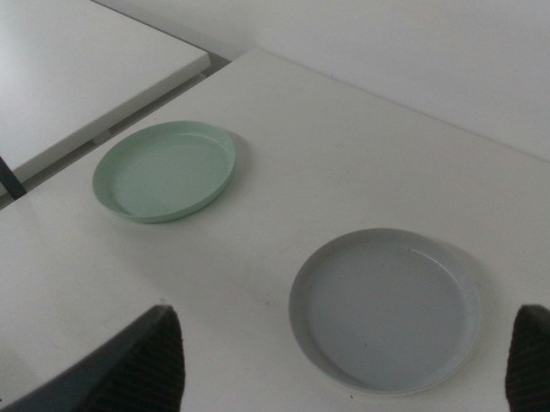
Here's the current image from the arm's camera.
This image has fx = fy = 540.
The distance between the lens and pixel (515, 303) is 51.8 centimeters.
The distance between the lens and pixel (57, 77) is 92.7 centimeters.
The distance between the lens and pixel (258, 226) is 63.7 centimeters.
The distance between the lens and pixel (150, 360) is 10.0 centimeters.
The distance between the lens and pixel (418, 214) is 61.6 centimeters.
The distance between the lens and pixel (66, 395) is 8.2 centimeters.
